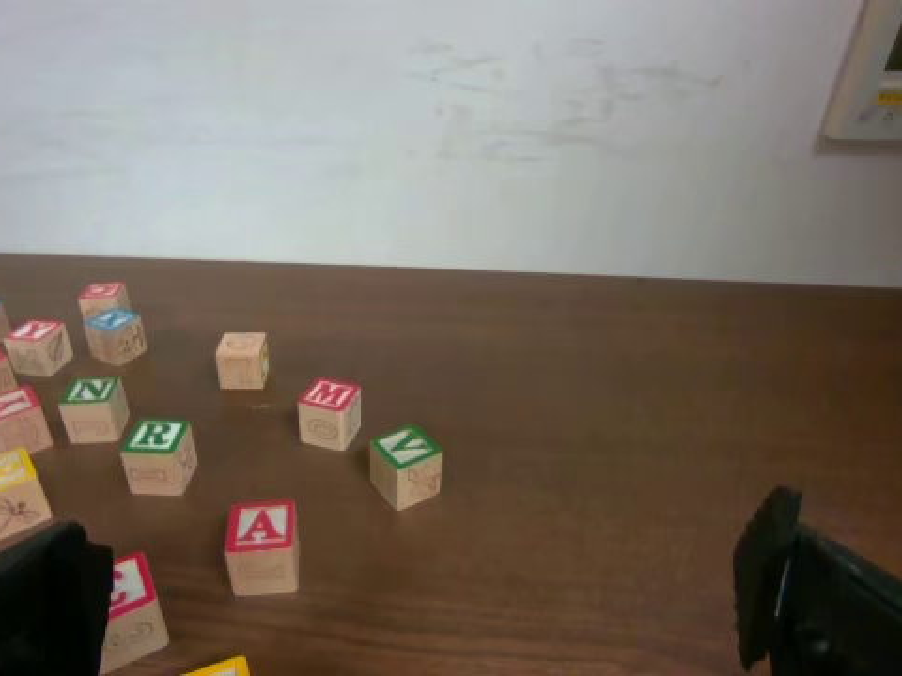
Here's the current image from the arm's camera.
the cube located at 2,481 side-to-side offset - 7.8 in to the left
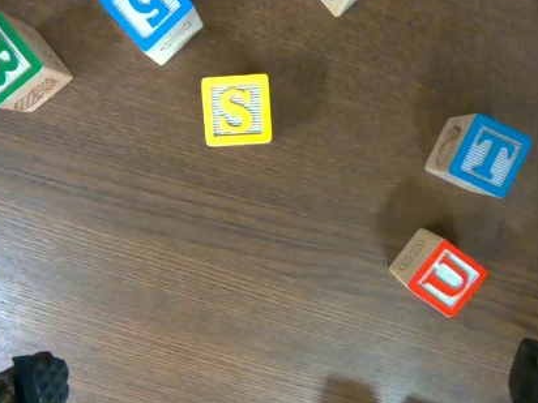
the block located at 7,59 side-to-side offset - 4.7 in to the left
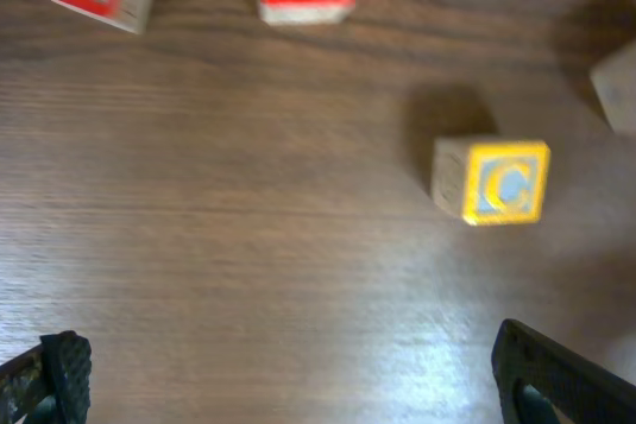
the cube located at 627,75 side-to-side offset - 5.3 in to the right
